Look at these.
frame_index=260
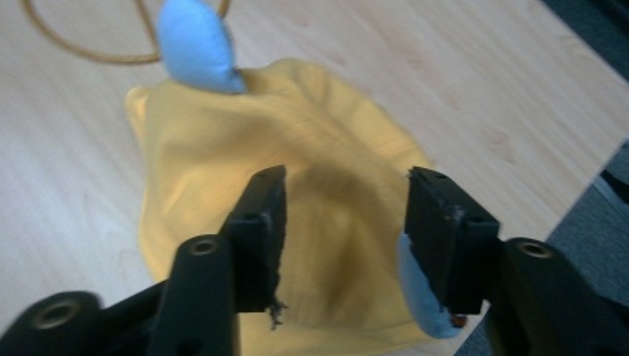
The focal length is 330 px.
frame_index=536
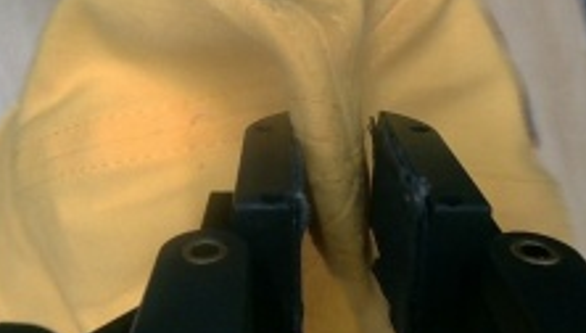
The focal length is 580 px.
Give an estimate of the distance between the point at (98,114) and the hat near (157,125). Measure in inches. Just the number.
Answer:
0.6
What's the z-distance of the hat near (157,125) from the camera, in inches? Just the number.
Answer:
5.1
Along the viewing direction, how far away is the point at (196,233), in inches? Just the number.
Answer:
3.0
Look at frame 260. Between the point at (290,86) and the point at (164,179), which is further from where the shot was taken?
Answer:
point at (164,179)
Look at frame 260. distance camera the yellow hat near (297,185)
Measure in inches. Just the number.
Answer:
5.1
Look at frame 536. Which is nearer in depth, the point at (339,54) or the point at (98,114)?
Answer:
point at (339,54)
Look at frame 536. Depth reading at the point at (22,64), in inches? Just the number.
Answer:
14.3
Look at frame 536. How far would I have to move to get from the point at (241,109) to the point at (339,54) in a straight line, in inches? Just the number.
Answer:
1.4
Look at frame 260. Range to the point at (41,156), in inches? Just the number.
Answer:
8.6
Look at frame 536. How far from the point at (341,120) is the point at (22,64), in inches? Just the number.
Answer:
12.9
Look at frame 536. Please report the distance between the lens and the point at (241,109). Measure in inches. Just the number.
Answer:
4.9
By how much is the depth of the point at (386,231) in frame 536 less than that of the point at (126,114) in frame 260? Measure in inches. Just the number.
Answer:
5.8
